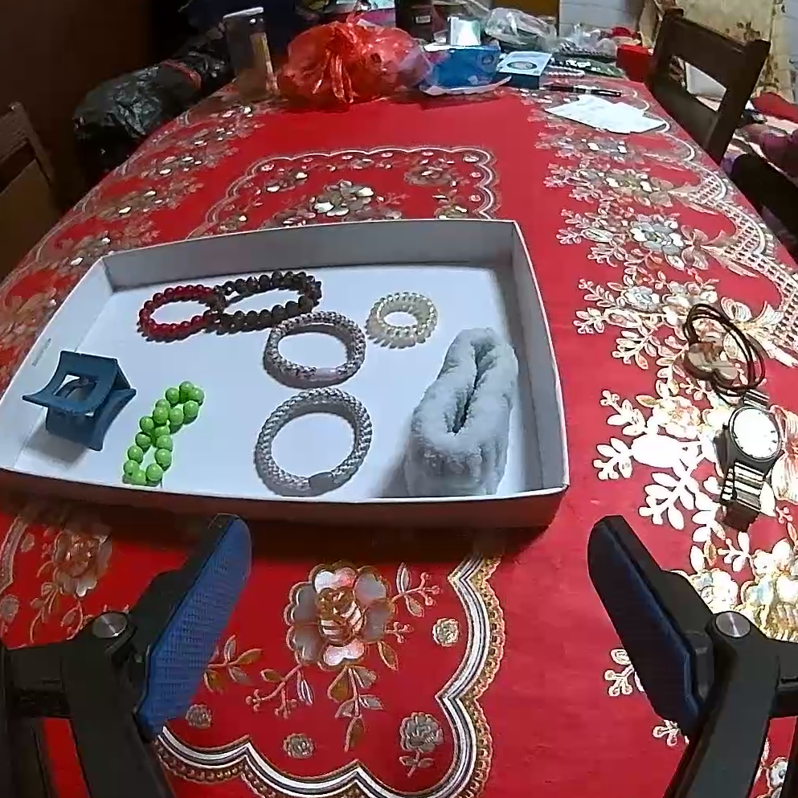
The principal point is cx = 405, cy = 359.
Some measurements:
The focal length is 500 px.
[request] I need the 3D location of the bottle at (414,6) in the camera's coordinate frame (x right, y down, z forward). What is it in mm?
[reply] [10, -758, 764]
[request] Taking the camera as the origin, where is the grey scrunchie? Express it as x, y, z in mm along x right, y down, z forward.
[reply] [19, 18, 190]
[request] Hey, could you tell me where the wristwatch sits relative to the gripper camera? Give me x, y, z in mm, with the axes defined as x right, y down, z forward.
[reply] [179, 29, 215]
